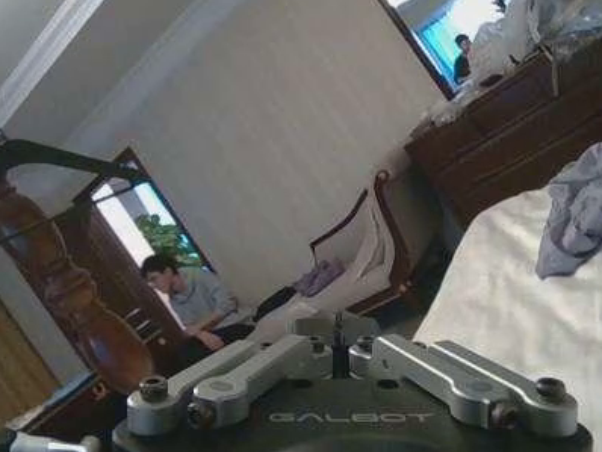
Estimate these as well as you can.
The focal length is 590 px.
**Question:** Check which of the surface at 335,27 and the surface at 583,126 is farther from the camera. Reply in plain English.
**Answer:** The surface at 335,27 is further.

**Question:** how far the surface at 583,126 from the surface at 505,236
A rough figure will do. Reply in plain English.
**Answer:** 175 centimetres or so.

**Question:** How far away does the surface at 492,200 sit from the point where this was shot? A rough figure will do. Reply in plain English.
**Answer:** That's 317 centimetres.

**Question:** Tell me the distance between the surface at 177,165 and the surface at 335,27. A rough figure will do. Reply in plain English.
**Answer:** Close to 174 centimetres.

**Question:** distance the surface at 304,216 and the surface at 5,222
A rough figure will do. Reply in plain English.
**Answer:** It's about 347 centimetres.

**Question:** So how far away from us is the surface at 177,165 in this picture? A rough figure will do. Reply in plain English.
**Answer:** Depth: 471 centimetres.

